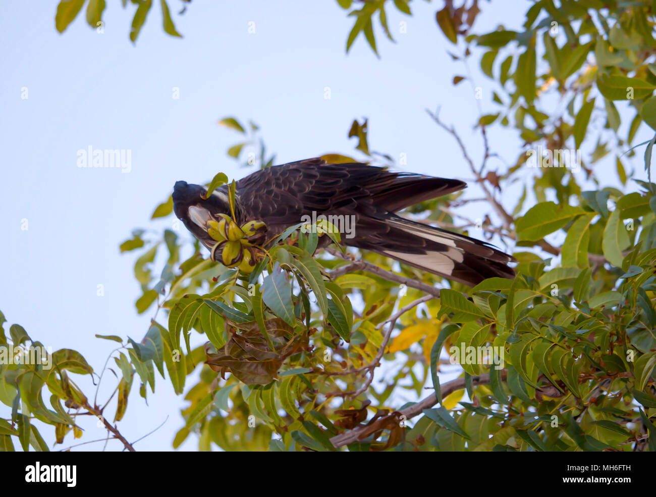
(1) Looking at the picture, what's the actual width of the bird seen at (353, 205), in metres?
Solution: 0.138
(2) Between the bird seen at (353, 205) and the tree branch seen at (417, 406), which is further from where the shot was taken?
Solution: bird
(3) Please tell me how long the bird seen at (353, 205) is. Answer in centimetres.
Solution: 57.6
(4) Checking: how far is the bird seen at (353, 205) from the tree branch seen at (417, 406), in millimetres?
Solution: 365
